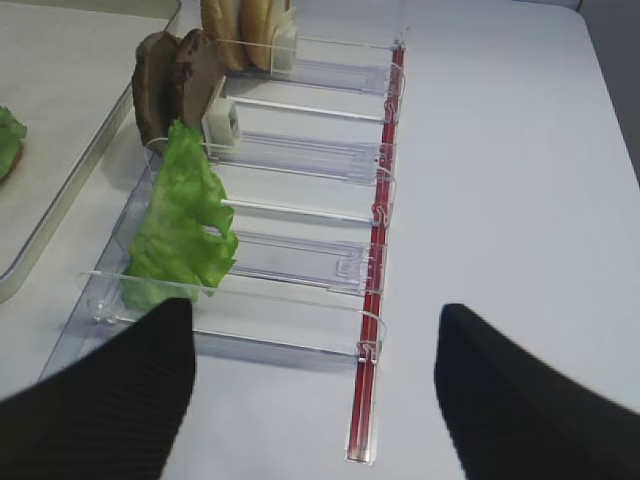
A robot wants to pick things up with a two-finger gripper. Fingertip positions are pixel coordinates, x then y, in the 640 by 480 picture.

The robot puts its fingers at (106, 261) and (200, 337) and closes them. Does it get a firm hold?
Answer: No

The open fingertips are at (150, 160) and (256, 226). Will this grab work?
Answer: Yes

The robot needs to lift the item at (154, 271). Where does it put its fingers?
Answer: [[152, 164], [242, 236]]

